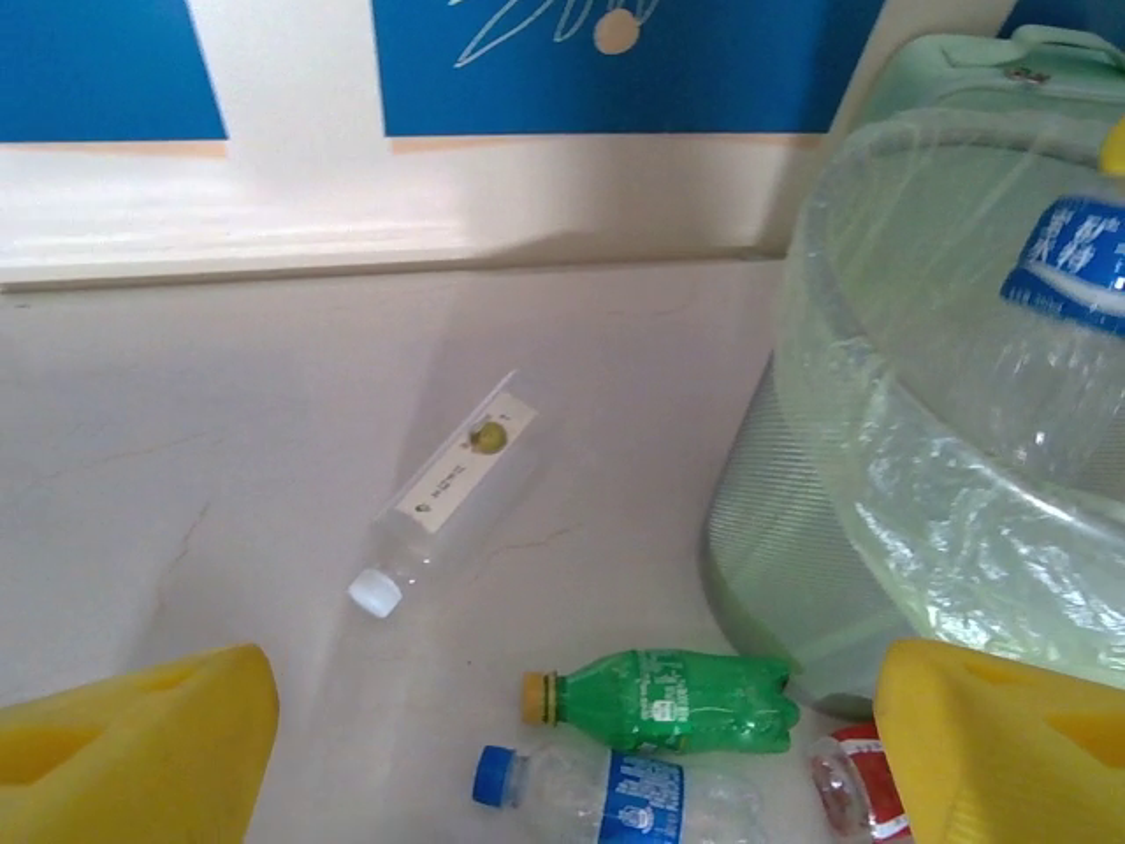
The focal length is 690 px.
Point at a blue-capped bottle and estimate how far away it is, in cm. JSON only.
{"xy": [616, 800], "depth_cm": 35.9}
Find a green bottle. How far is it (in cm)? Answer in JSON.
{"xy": [660, 695], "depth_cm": 39.2}
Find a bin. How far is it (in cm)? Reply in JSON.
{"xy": [914, 458], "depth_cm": 24.2}
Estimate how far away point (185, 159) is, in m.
0.561
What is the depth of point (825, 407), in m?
0.285
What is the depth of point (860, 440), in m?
0.263
